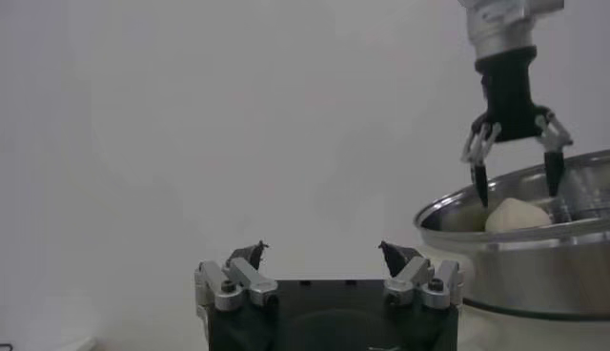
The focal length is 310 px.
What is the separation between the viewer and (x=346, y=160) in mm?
638

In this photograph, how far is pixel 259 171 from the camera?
24.71 inches

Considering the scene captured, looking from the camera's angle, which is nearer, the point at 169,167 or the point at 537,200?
the point at 537,200

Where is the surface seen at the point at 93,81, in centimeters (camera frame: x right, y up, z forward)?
(-41.2, 18.4, 60.1)

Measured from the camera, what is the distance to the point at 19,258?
599 mm

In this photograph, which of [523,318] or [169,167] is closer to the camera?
[523,318]

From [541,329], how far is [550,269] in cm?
5.1

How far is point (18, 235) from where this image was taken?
59.7 cm

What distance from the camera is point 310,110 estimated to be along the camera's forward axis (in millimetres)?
633

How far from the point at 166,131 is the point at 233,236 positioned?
24.6 cm

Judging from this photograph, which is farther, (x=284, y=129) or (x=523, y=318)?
(x=284, y=129)

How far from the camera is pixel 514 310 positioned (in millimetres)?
250

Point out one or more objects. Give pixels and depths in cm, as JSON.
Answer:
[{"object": "steel steamer", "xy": [534, 272], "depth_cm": 23.5}]

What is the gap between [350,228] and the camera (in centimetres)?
63.9

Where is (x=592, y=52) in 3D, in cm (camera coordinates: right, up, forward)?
(59.7, 25.8, 65.0)

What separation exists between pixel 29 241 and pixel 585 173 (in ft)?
3.046

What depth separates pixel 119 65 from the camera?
0.605m

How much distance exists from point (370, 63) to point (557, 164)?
387mm
